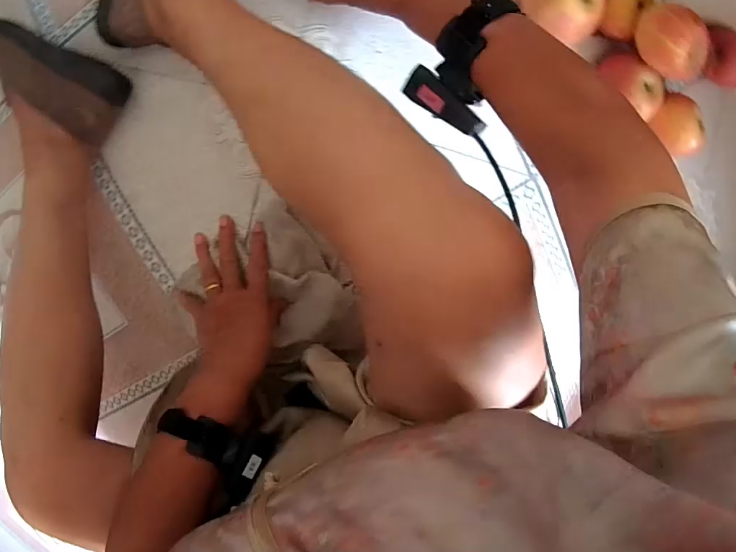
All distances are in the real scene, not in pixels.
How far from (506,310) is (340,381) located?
0.662 feet

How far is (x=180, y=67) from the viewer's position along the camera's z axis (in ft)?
1.369

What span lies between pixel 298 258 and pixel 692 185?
56.6 centimetres

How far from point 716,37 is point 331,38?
1.670 ft

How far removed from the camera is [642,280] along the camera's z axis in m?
0.171

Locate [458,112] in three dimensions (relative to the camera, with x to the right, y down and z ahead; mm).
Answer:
(68, -124, 317)

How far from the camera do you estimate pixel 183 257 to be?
485 mm

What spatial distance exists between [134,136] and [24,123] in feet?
0.451

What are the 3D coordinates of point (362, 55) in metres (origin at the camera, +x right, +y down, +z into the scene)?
(-0.008, -0.232, 0.430)

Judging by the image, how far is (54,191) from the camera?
0.344 meters

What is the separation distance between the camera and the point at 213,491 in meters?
0.326

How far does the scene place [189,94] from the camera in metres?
0.429

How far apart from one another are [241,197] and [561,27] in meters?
0.394

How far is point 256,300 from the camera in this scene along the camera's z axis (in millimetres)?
446

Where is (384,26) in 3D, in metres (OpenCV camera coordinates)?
(0.015, -0.265, 0.422)

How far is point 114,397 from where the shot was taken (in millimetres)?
535

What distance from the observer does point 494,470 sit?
0.183 meters
